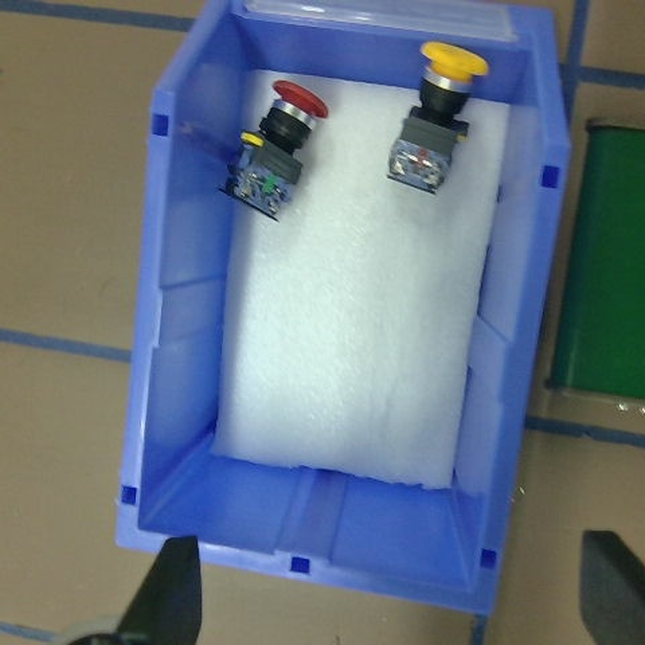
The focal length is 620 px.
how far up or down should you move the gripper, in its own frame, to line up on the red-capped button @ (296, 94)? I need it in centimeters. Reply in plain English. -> Just 17.2 centimeters up.
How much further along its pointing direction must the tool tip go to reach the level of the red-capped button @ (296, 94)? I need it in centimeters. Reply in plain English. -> Something like 23.2 centimeters.
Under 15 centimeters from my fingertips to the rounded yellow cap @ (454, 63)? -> Nope
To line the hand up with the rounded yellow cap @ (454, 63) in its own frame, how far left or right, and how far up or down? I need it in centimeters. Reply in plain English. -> It's 5.4 centimeters right and 18.4 centimeters up in the gripper's frame.
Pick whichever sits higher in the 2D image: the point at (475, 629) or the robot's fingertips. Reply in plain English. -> The robot's fingertips are higher in the 2D image.
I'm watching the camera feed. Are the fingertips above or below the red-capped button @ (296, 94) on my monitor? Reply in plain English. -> In the picture, the fingertips are below the red-capped button @ (296, 94).
